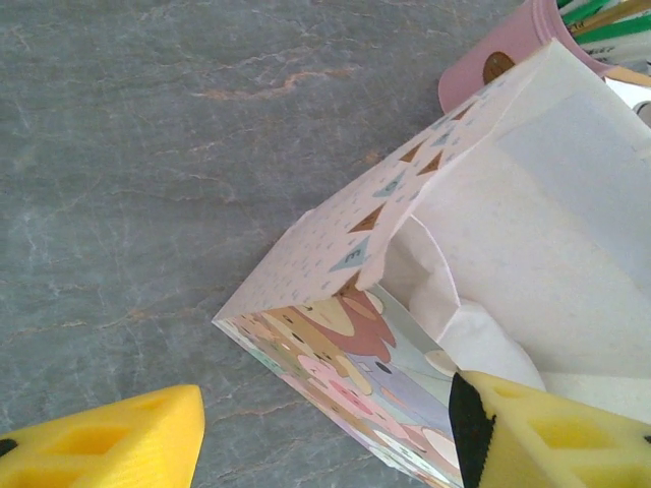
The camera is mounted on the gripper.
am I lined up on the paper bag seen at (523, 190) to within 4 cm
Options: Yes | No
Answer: No
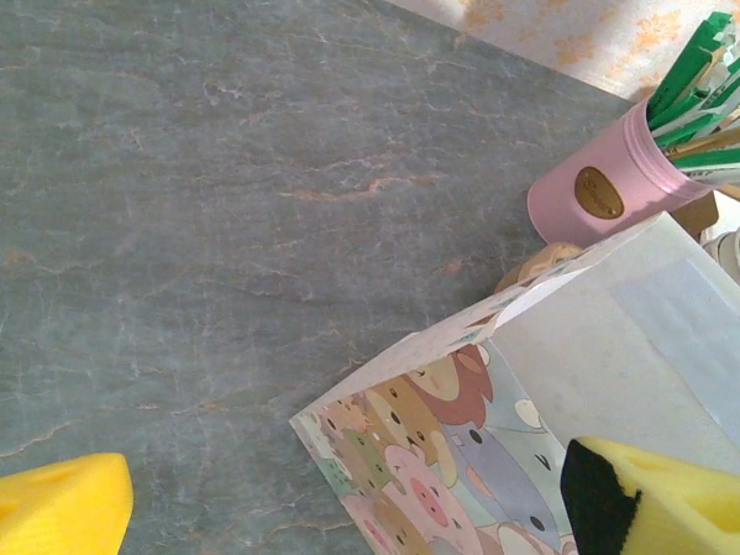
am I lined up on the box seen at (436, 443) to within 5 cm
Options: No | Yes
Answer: No
